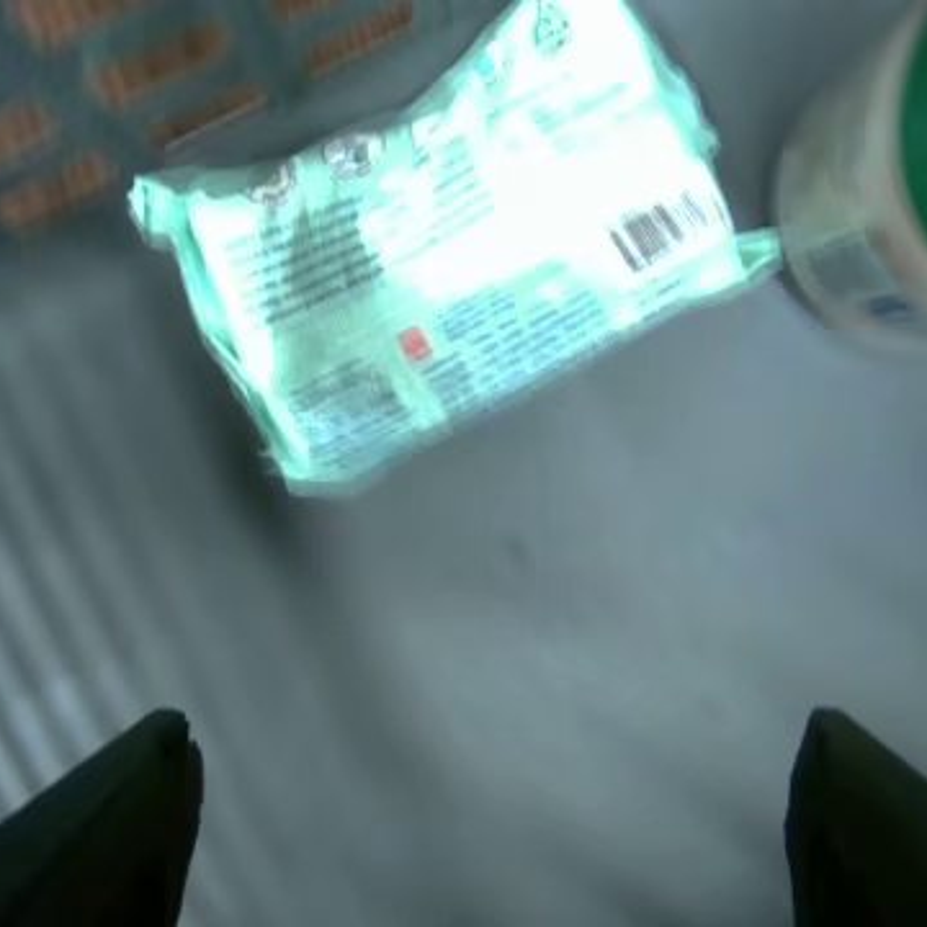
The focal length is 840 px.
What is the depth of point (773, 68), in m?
0.189
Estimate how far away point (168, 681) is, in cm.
20.9
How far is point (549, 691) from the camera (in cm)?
20.5
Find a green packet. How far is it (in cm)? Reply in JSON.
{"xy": [415, 266], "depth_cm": 16.9}
